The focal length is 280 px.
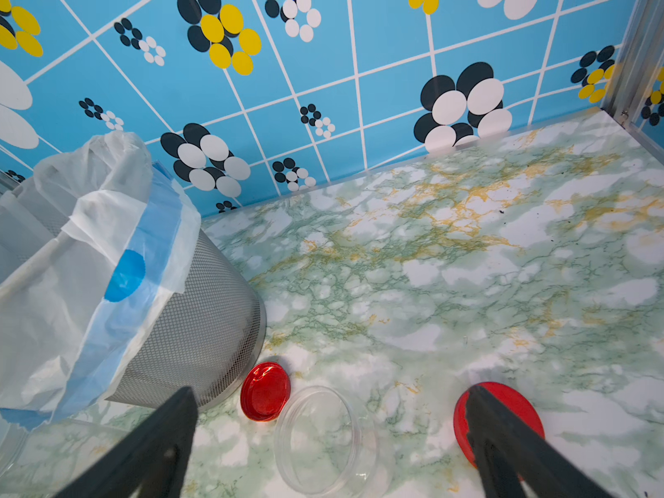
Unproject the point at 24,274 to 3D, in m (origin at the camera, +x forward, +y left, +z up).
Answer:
(0.170, 0.195, -0.015)

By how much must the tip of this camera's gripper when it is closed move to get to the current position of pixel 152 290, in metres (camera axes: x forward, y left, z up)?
(0.085, 0.117, 0.023)

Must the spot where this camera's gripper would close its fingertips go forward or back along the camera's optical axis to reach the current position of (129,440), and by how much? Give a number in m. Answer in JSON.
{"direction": "back", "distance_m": 0.023}

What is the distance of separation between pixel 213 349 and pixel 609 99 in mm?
696

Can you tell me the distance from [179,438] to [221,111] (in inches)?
20.99

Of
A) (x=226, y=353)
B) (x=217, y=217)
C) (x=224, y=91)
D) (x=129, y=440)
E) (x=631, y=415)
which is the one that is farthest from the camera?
(x=217, y=217)

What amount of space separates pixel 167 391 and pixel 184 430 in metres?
0.277

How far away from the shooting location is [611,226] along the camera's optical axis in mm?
341

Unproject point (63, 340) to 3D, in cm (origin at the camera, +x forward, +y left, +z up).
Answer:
(19.1, 19.0, -6.0)

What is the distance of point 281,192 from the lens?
629 mm

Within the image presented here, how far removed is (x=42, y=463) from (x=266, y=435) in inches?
13.96

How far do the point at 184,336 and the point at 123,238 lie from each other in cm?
14.0

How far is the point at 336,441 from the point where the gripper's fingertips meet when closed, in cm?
25.2

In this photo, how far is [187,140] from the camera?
0.543 m

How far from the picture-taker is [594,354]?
10.89 inches

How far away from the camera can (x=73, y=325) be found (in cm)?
19.1

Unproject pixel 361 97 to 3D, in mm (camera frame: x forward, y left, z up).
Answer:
(473, -50, 243)

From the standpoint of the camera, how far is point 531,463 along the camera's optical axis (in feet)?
0.214

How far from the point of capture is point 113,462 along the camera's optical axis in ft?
0.222

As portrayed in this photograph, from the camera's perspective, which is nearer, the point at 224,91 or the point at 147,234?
the point at 147,234

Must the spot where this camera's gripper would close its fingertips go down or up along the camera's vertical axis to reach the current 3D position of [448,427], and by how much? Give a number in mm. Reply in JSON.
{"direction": "down", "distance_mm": 115}

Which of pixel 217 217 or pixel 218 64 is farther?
pixel 217 217

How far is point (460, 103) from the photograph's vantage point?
47.8 cm

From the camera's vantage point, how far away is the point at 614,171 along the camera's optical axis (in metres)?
0.382

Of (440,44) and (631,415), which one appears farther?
(440,44)

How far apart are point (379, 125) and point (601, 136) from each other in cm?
33.0

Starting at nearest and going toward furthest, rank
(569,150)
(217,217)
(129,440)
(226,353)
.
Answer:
(129,440), (226,353), (569,150), (217,217)
